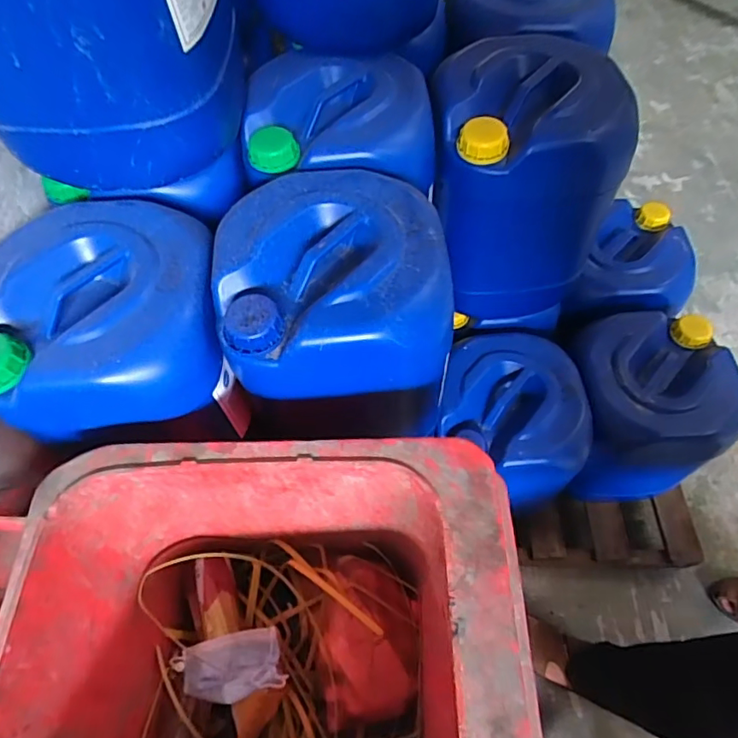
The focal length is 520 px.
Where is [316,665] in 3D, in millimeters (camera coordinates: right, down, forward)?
(-83, 467, 813)

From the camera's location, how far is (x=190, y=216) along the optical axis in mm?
686

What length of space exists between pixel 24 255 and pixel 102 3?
29.4 centimetres

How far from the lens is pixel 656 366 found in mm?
994

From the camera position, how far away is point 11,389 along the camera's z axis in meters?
0.568

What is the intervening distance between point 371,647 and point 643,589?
855mm

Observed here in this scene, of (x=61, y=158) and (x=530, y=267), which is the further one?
(x=530, y=267)

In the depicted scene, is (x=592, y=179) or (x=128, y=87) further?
(x=592, y=179)

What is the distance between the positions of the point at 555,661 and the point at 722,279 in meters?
1.356

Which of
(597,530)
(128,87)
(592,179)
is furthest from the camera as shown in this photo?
(597,530)

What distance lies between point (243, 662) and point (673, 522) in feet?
3.418

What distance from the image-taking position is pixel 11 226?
0.716 metres

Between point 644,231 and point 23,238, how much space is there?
1209 mm

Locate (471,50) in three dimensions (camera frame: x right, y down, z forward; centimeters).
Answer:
(16.6, -51.7, 84.1)

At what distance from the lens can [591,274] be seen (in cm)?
110.1

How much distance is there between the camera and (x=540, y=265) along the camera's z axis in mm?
895

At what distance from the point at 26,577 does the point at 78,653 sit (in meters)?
0.145

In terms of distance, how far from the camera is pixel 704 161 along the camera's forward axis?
2.076 m

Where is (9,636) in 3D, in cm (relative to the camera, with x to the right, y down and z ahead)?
(-33.1, 24.7, 47.7)

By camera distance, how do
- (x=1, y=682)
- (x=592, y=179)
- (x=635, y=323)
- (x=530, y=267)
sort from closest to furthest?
(x=1, y=682), (x=592, y=179), (x=530, y=267), (x=635, y=323)

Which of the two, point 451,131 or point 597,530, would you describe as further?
point 597,530

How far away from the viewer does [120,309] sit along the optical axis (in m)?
0.573

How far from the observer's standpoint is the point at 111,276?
0.633 metres
